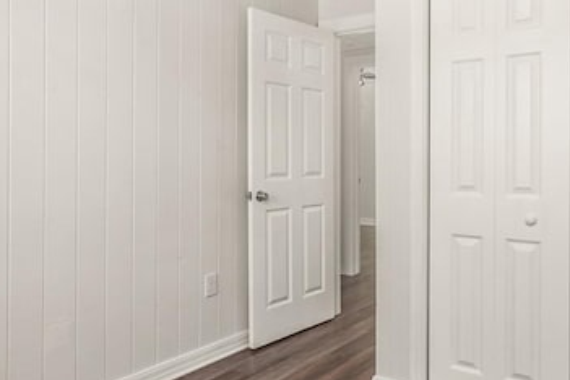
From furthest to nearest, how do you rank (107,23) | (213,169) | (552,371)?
(213,169) > (107,23) > (552,371)

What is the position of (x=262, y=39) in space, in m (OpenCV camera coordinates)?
(-0.13, -0.91, 3.15)

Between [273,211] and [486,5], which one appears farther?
[273,211]

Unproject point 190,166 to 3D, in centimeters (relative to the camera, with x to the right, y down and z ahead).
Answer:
(-51, -14, 299)

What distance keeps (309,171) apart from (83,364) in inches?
66.2

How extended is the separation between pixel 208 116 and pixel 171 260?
0.82 metres

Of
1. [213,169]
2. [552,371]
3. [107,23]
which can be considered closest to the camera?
[552,371]

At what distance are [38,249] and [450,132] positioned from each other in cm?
185

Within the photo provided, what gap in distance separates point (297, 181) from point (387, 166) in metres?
0.99

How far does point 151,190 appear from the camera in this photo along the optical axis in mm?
2806

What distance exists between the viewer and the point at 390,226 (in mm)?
2545

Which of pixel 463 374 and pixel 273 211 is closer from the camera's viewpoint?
pixel 463 374

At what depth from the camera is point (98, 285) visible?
103 inches

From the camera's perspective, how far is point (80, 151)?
2498 millimetres

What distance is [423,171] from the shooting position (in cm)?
240

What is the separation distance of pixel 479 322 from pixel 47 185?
197 cm

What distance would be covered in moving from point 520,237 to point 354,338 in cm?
154

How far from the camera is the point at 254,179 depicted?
316cm

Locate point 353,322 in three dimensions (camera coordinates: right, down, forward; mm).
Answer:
(487, 913, 3739)

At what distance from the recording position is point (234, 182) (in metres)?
3.26

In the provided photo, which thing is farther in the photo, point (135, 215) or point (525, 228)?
point (135, 215)

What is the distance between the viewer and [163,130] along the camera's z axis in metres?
2.84

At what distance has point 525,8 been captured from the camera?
6.85 ft
